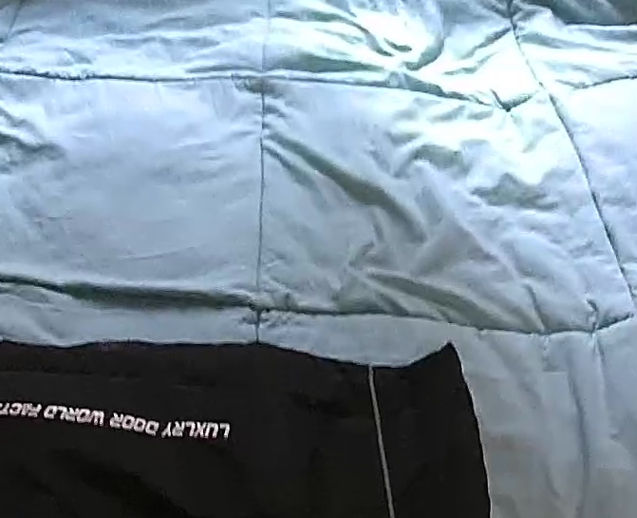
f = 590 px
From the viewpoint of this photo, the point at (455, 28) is 80.3 cm away.
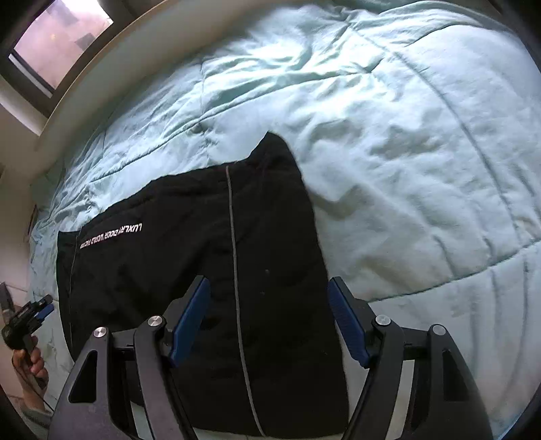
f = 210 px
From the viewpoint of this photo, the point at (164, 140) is 36.5 cm away.
